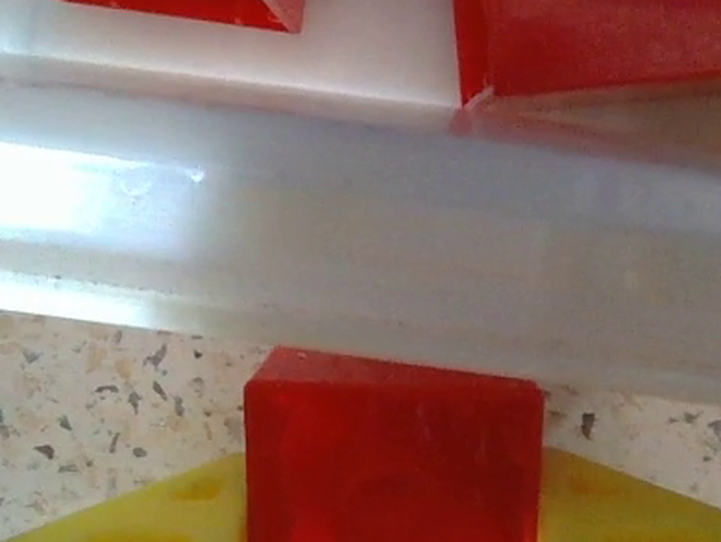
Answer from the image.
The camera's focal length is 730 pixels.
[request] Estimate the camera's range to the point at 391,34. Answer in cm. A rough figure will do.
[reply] ~9 centimetres
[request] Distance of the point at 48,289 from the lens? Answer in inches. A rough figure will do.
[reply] ~3 inches
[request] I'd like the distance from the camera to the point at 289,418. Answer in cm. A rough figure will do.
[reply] ~8 centimetres
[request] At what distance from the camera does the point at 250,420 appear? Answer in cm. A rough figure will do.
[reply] ~8 centimetres
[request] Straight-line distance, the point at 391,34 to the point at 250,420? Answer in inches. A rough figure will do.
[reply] ~2 inches
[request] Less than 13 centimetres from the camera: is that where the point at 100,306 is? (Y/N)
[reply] Y
